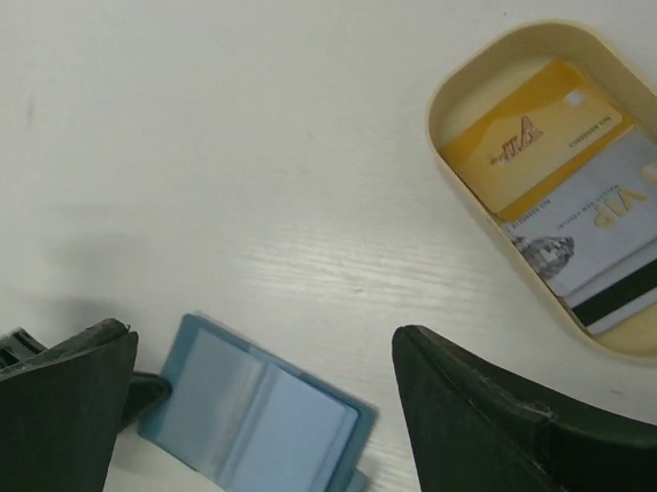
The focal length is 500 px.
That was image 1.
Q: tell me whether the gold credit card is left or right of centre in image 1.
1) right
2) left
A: 1) right
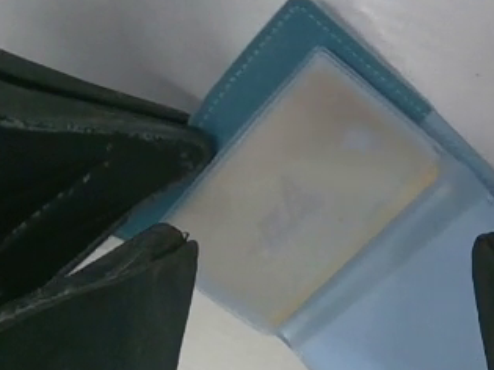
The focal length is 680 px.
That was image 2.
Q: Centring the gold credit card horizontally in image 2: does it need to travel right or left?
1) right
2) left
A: 2) left
